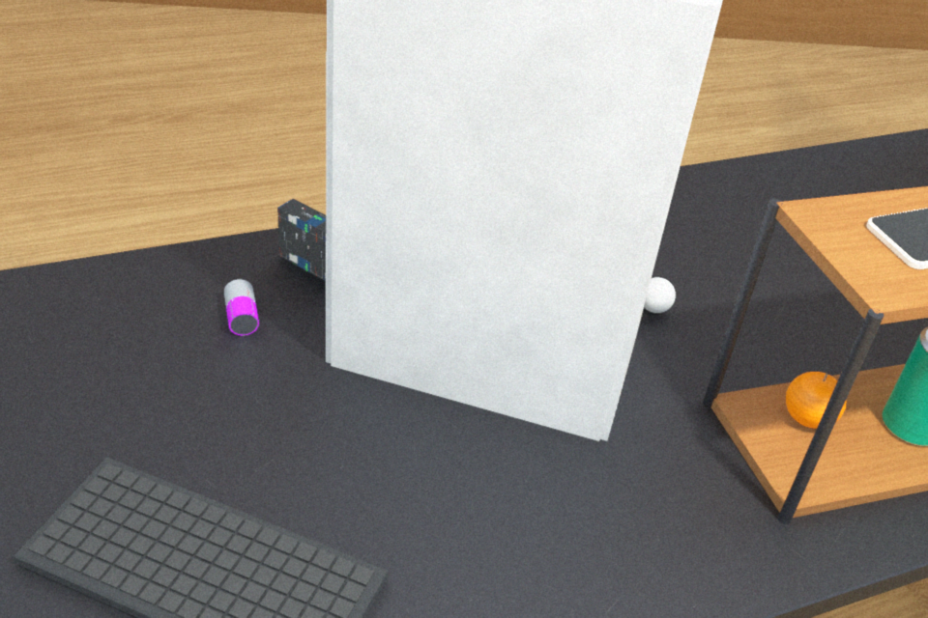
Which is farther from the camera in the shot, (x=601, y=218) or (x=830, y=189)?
(x=830, y=189)

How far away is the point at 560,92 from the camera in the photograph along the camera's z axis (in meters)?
0.865

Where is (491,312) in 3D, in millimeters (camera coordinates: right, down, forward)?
(27, 3, 1031)

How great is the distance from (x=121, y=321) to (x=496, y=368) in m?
0.434

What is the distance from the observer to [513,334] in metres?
1.040

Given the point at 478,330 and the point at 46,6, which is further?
the point at 46,6

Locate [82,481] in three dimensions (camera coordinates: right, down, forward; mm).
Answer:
(-364, 165, 994)

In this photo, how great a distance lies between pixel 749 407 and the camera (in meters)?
1.134

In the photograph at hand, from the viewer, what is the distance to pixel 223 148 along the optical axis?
318.3cm

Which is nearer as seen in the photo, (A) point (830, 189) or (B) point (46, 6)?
(A) point (830, 189)

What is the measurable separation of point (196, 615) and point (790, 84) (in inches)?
137.19

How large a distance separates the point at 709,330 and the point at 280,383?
512 mm

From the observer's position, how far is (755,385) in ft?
3.875

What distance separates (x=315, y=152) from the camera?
321.2cm

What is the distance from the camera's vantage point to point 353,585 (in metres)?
0.910

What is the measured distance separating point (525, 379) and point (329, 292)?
22.3 cm

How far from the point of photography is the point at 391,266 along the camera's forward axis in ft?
3.391
